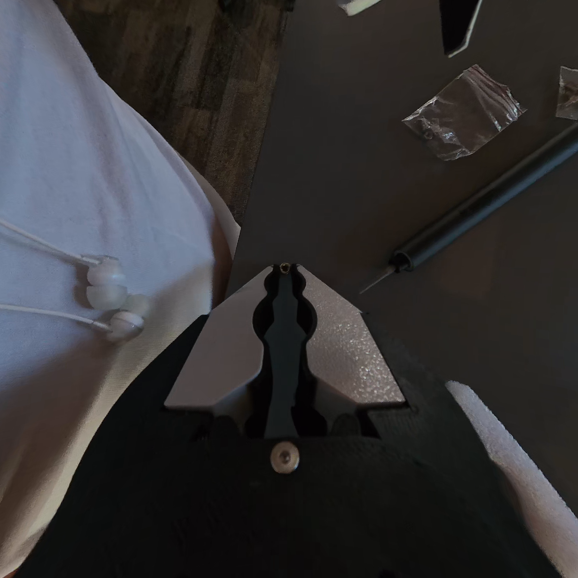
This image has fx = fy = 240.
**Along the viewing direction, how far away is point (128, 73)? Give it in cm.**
135.8 centimeters

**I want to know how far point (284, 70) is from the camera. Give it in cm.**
17.2 centimeters

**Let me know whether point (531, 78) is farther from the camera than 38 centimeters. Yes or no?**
no

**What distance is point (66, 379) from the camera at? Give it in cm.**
10.8 centimeters

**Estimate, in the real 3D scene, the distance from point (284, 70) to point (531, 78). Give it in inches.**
6.9 inches

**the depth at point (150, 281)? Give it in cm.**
13.2 centimeters

